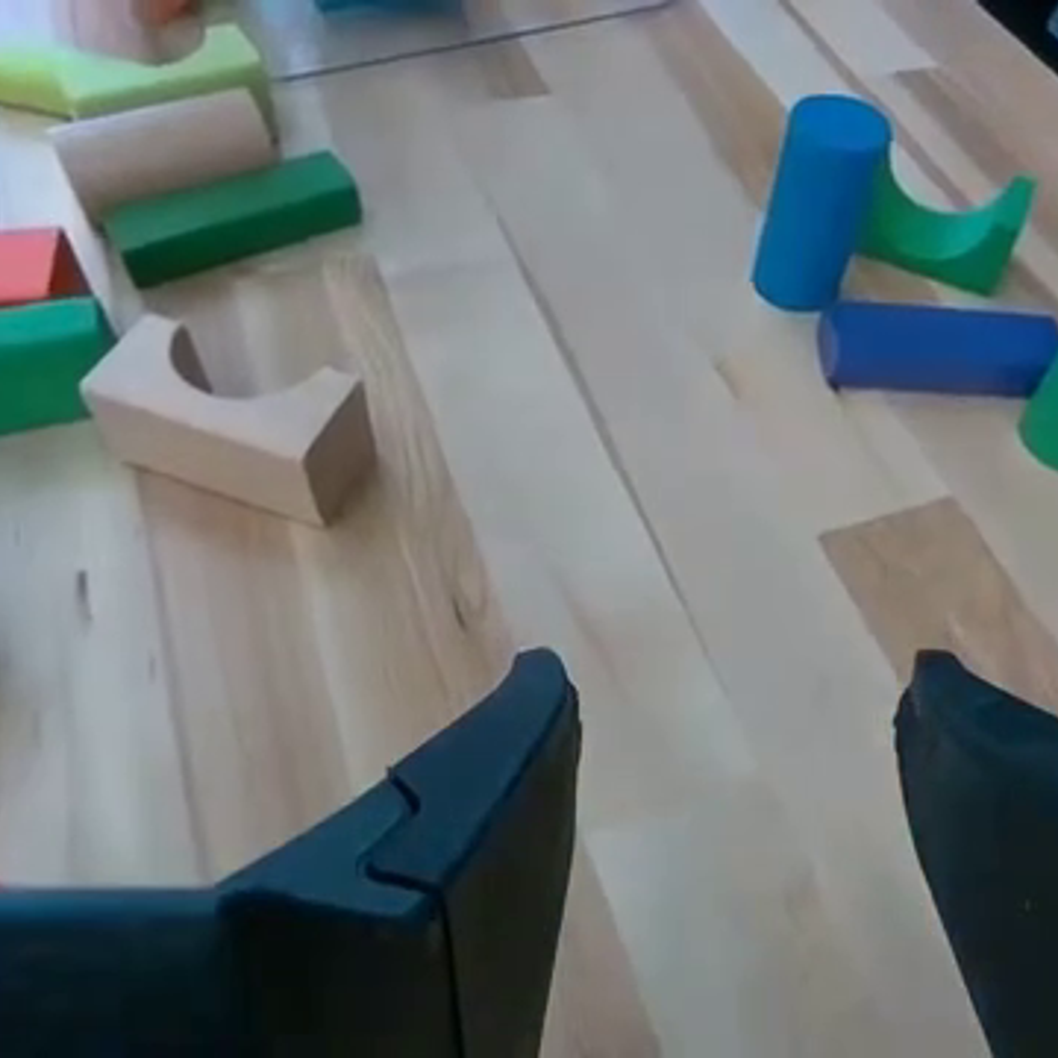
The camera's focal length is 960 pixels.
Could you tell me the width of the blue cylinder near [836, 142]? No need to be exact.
1 inch
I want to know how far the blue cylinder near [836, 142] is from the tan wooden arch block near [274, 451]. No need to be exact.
7 inches
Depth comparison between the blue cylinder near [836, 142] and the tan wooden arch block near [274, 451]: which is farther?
the blue cylinder
